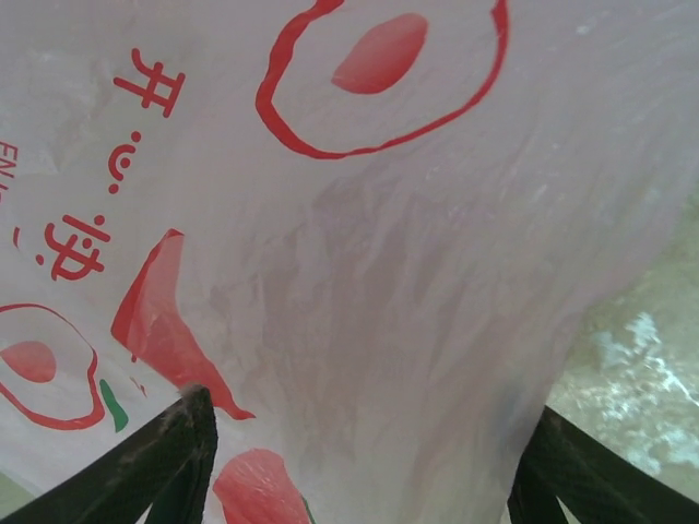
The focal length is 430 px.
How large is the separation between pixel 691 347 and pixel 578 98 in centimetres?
6.9

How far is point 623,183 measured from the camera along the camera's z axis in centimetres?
11.0

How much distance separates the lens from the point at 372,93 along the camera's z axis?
0.12m

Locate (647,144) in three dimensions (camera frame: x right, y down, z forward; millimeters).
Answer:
(77, -29, 107)

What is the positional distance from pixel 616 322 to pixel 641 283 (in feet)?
0.04

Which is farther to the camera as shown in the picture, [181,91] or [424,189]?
[181,91]

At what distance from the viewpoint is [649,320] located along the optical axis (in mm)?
106

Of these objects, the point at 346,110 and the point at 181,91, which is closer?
the point at 346,110

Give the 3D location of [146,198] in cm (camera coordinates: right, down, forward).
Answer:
(-7.2, -2.2, 15.3)

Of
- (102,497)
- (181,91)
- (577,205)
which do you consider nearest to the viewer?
(102,497)

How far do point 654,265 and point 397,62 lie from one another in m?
0.08

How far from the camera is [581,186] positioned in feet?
0.36

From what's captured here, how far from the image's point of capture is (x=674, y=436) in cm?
10.9

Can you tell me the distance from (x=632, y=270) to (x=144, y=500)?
0.405 feet

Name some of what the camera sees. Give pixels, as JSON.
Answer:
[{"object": "plastic bag", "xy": [415, 274]}]

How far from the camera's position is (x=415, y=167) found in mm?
120

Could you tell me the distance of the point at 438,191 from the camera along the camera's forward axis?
119mm

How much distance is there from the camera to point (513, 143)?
113mm
